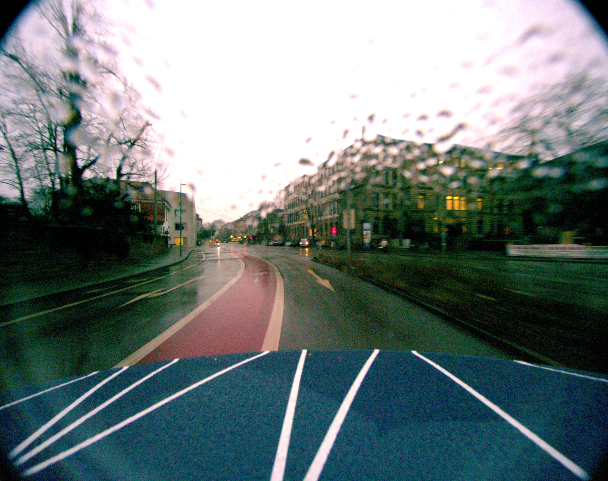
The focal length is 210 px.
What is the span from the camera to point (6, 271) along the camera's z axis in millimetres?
8324

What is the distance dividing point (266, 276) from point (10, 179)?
24.5 meters

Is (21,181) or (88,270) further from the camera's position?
(21,181)

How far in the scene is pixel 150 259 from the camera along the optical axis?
66.3 ft

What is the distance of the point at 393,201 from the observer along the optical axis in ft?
132

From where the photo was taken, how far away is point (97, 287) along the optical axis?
8.81m

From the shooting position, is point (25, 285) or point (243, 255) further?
point (243, 255)

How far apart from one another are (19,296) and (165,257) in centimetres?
1740

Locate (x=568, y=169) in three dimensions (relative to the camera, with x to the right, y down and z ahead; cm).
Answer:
(2902, -804, 2353)

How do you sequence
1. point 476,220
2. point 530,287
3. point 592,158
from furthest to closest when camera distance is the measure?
point 476,220
point 592,158
point 530,287

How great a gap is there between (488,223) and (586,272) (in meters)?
32.8

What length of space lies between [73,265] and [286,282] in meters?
11.2

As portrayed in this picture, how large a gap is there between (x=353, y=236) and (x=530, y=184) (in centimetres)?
2630

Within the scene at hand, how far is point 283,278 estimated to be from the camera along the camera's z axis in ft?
32.0

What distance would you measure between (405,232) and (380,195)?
333 inches

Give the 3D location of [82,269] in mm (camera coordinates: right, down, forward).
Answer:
(-11881, 1401, 11386)

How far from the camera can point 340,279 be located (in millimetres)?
9131

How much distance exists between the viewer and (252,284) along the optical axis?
339 inches

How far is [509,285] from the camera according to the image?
15.5 ft

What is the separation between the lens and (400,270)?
9.04 metres

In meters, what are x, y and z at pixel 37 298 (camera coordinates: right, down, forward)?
(-8.80, 1.82, 7.02)

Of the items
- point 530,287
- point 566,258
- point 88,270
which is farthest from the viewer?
point 566,258

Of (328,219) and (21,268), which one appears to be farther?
(328,219)
